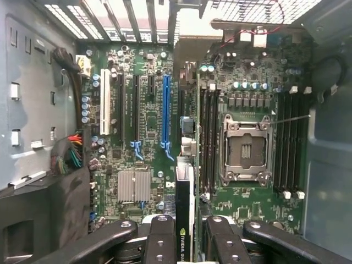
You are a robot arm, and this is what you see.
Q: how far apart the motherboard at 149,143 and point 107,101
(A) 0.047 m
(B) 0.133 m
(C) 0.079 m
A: (C) 0.079 m
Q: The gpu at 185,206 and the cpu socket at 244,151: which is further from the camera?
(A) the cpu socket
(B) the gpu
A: (A) the cpu socket
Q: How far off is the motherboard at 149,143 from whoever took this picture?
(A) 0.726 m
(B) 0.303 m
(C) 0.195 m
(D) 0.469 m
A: (B) 0.303 m
